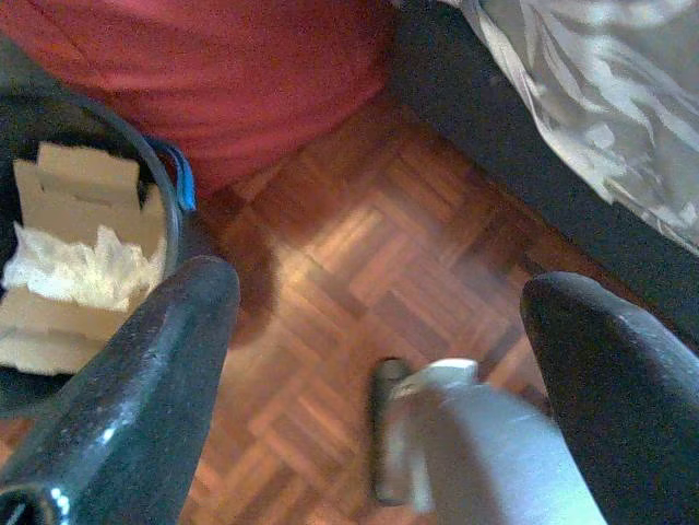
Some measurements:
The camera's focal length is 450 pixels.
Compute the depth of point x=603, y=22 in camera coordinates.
13.3 in
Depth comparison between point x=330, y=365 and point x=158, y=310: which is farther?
point x=330, y=365
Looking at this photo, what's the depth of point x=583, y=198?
21.2 in
